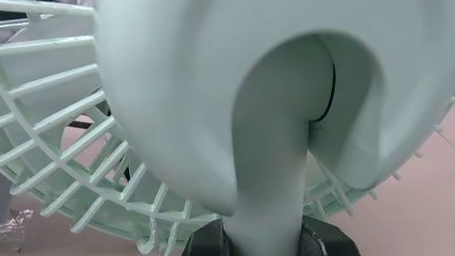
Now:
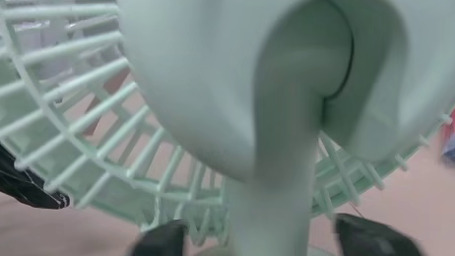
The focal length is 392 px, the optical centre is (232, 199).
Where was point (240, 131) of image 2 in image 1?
moved
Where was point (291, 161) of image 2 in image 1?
moved
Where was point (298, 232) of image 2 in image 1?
moved
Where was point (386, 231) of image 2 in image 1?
on the gripper
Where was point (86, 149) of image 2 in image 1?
moved
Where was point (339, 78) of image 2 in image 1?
moved
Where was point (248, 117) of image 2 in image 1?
moved
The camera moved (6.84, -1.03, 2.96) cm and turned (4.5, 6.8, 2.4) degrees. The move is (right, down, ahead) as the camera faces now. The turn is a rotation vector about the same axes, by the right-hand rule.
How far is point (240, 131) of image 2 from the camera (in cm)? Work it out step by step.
In image 1: it moved, so can't triangulate
Depth by eye ≈ 5.8 cm
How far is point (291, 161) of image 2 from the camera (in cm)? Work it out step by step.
In image 1: it moved, so can't triangulate
Depth by eye ≈ 7.5 cm
